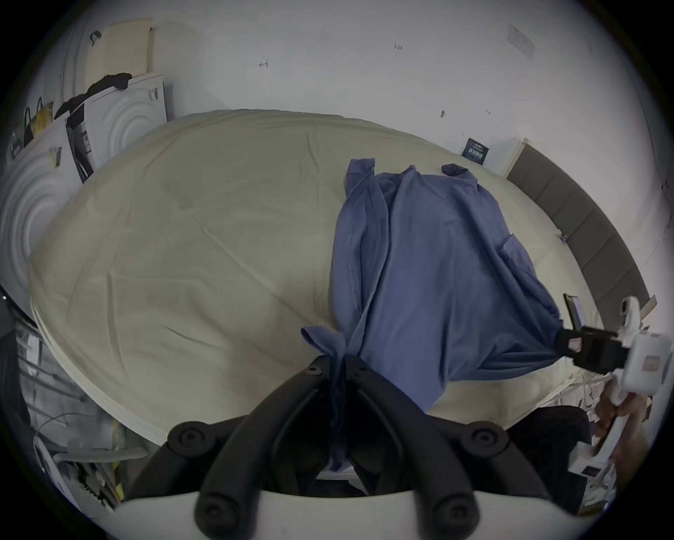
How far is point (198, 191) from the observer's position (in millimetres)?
265

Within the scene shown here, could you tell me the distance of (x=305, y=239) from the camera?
0.783 ft

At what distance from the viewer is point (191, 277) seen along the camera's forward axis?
17.9cm

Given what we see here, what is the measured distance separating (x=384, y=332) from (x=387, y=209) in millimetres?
165

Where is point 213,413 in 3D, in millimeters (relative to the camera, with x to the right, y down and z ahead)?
(-101, 117, 115)

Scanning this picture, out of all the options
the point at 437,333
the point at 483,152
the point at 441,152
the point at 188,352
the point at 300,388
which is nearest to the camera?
the point at 300,388

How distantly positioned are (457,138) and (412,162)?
77.0 cm

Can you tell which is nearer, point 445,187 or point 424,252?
point 424,252

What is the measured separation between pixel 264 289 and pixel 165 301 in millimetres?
112

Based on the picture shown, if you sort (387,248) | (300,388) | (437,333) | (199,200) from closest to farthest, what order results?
(300,388)
(437,333)
(387,248)
(199,200)

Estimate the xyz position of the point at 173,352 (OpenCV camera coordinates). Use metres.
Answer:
(-0.149, 0.074, 0.132)

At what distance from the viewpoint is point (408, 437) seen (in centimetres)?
4.5

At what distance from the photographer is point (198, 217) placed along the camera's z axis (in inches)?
9.06

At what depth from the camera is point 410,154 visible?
1.799 feet

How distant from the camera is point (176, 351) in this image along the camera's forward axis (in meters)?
0.133

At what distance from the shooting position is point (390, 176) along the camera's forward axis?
1.114 ft

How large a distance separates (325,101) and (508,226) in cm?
99.1

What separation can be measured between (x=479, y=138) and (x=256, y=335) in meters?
1.438

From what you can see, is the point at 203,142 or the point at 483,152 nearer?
the point at 203,142

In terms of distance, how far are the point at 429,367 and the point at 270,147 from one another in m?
0.505

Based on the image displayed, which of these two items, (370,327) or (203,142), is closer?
(370,327)

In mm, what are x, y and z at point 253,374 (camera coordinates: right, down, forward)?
(-69, 85, 141)

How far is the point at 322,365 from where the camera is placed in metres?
0.095
